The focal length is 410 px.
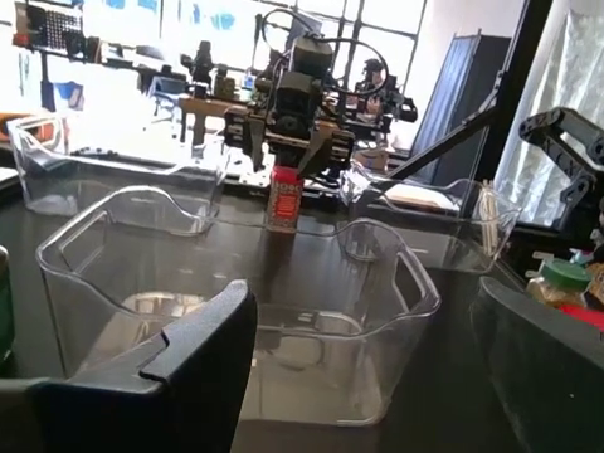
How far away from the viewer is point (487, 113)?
69.2 cm

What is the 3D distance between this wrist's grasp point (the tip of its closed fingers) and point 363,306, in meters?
0.278

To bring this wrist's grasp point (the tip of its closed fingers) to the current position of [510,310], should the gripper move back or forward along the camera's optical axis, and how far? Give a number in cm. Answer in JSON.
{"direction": "back", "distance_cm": 2.5}

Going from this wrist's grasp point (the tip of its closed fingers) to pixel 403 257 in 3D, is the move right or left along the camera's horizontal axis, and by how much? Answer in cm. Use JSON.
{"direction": "right", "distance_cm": 6.6}

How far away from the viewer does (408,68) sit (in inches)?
129.87

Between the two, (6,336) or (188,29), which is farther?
(188,29)

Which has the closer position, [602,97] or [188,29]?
[602,97]

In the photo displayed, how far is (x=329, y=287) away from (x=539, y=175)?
2.416m

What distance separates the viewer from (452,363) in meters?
0.329

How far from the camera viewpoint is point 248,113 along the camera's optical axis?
535 millimetres

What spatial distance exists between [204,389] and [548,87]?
2.944 meters

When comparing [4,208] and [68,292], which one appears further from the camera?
[4,208]

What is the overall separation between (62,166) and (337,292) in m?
0.365

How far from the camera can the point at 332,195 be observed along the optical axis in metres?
0.638

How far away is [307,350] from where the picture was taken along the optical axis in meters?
0.252

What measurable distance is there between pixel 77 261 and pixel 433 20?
351.4 centimetres

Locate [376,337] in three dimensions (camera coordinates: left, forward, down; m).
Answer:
(-0.047, 0.251, 0.069)

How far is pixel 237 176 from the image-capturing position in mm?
656

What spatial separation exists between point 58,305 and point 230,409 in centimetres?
20.7

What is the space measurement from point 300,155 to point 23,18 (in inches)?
142.38

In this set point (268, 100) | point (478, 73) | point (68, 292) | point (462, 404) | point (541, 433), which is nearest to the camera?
point (541, 433)

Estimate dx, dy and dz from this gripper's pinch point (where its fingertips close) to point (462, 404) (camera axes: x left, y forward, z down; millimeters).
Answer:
(-101, 181, 111)

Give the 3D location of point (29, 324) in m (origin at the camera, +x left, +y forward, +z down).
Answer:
(0.193, 0.298, 0.069)

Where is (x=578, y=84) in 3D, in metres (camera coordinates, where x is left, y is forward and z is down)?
(-1.614, 2.272, -0.828)

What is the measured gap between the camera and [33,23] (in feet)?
10.339

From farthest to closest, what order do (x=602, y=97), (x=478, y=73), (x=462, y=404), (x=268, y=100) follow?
(x=478, y=73), (x=602, y=97), (x=268, y=100), (x=462, y=404)

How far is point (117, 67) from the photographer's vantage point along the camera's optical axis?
315.6cm
